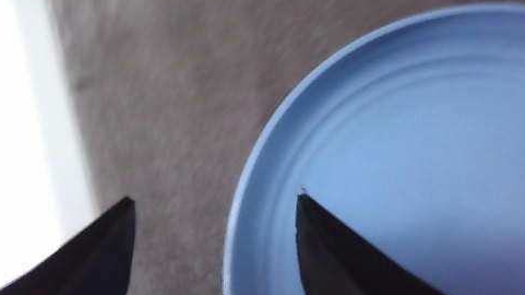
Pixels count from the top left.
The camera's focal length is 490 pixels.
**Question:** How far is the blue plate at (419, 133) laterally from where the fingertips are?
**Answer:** 8.0cm right, more or less.

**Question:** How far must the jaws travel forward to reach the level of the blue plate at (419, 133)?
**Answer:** 7.1cm in the pointing direction.

